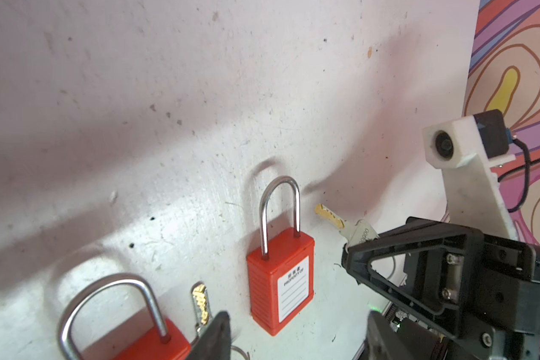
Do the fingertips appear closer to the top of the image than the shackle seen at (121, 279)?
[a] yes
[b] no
[b]
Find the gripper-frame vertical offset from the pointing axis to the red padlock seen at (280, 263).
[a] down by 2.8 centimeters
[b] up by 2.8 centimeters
[a]
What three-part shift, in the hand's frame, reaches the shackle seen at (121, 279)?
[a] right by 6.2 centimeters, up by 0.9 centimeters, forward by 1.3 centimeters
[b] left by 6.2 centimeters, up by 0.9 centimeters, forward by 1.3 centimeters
[b]
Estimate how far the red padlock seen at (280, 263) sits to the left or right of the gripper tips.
Left by 0.9 centimeters
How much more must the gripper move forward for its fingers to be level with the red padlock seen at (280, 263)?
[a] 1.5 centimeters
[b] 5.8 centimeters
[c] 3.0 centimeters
[b]
